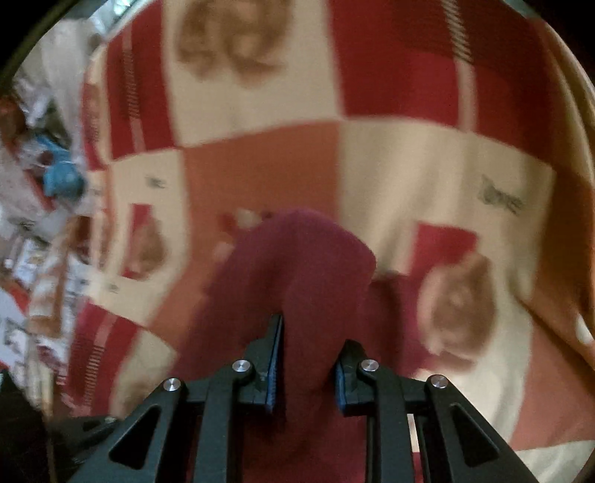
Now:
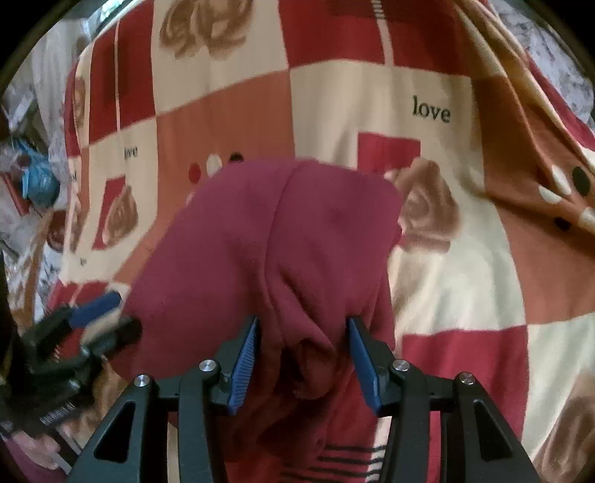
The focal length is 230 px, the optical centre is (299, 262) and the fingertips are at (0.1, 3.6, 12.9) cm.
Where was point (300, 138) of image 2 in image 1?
[348, 210]
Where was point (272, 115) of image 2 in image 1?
[316, 178]
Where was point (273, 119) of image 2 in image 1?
[318, 183]
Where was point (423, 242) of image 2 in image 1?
[450, 361]
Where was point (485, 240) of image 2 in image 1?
[508, 359]
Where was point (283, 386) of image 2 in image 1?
out of view
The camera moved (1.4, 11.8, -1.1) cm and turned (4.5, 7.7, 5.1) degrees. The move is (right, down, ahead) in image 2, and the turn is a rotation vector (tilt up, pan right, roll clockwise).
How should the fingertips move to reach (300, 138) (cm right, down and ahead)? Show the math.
Same point in image 1: (348, 210)
Lens distortion: too large to triangulate
Depth by eye ≈ 25.0 cm
Right of the camera ≈ 0.1 cm
Down from the camera ≈ -15.0 cm
Offset = (right, down, depth) - fingertips = (0.1, -15.0, 25.0) - (0.1, 3.6, 12.9) = (0.0, -18.6, 12.1) cm
If I closed now, would that point be between the fingertips? no
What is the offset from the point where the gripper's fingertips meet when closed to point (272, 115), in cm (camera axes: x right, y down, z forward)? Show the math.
Same point in image 1: (316, 178)
Lens distortion: too large to triangulate
Depth by eye ≈ 24.8 cm
Right of the camera ≈ -3.5 cm
Down from the camera ≈ -18.7 cm
Offset = (right, down, depth) - fingertips = (-3.5, -18.7, 24.8) - (0.1, 3.6, 12.9) = (-3.6, -22.3, 11.9) cm
If I closed now, would that point be between the fingertips? no
